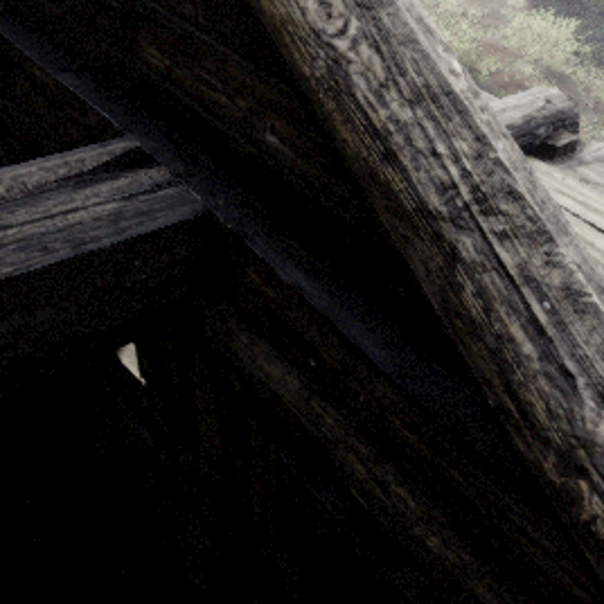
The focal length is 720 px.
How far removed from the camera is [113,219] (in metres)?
2.54

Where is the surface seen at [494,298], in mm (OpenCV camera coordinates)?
(452, -28, 1978)

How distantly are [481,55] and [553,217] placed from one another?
13.9 metres

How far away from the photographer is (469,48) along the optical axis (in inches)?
546

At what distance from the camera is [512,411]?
2.02 metres

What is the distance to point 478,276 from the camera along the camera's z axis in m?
1.98

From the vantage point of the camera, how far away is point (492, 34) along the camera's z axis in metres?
15.8

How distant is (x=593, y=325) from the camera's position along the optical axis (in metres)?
2.00

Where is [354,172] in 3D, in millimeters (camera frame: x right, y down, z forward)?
(132, -375, 2078)

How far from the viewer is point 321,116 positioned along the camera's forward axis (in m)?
2.09

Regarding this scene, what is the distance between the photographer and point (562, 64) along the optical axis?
49.2 ft

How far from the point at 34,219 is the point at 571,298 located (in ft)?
5.51

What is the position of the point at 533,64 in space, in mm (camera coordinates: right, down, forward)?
(4439, -4855, 15205)

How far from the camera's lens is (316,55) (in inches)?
80.3
